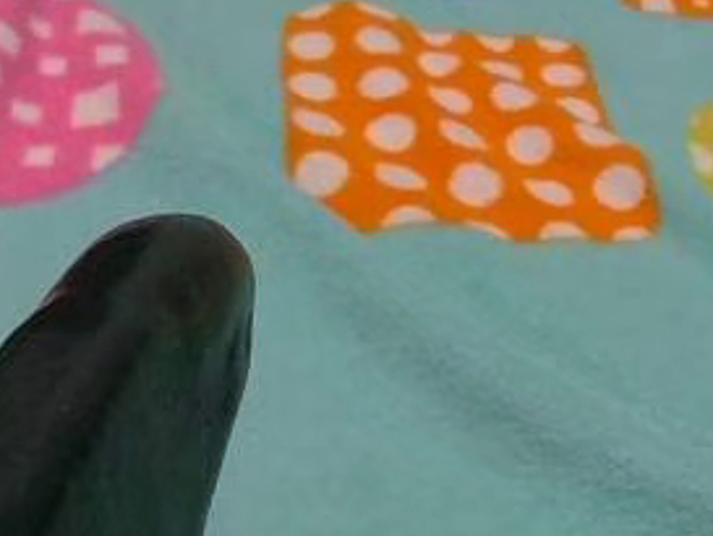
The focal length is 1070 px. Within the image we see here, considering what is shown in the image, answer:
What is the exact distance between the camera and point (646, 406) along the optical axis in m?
0.302

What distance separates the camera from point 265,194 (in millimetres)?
359

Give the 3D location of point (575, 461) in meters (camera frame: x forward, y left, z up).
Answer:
(0.285, -0.060, -0.053)

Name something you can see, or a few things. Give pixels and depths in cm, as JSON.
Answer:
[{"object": "blanket", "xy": [463, 377], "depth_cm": 30.5}]

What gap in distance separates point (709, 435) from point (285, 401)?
4.68 inches

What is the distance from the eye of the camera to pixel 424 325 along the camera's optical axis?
32.1 centimetres

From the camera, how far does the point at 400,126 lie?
39.5cm

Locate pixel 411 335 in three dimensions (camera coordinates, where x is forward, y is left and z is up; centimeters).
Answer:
(31.7, -1.7, -2.0)

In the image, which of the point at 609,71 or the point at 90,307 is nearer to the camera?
the point at 90,307

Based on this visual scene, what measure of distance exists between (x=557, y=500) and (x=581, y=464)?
14mm

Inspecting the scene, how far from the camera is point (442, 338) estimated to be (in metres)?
0.317

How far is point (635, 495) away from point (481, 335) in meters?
0.068

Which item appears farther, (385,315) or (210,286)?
(385,315)

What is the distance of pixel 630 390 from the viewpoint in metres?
0.306

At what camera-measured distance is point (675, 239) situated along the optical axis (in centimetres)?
36.1

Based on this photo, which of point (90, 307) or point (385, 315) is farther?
point (385, 315)

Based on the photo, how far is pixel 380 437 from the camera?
290 millimetres

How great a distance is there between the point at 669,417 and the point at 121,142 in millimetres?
202
